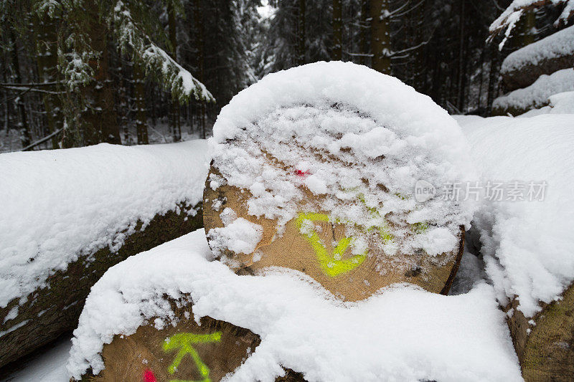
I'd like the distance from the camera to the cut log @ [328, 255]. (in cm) Seen from the camera, the cut log @ [328, 255] lies at a depth of 64.6 cm.
